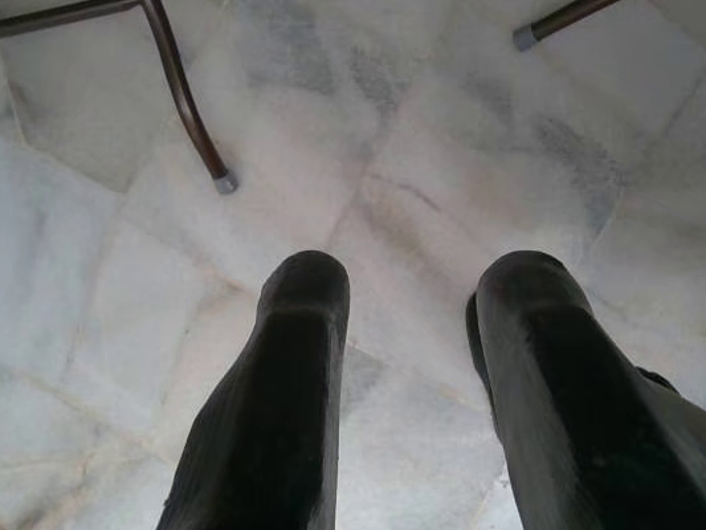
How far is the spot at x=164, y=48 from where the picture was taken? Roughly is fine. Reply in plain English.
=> 0.55 m or so.
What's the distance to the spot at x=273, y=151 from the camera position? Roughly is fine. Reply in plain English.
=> The camera is 0.65 m from the spot at x=273, y=151.
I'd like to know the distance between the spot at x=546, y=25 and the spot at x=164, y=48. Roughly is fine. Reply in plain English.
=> Around 0.40 m.
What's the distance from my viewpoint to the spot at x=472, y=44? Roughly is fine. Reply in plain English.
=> Close to 0.61 m.
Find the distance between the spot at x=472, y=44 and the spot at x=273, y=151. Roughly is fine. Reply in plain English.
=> My estimate is 0.26 m.
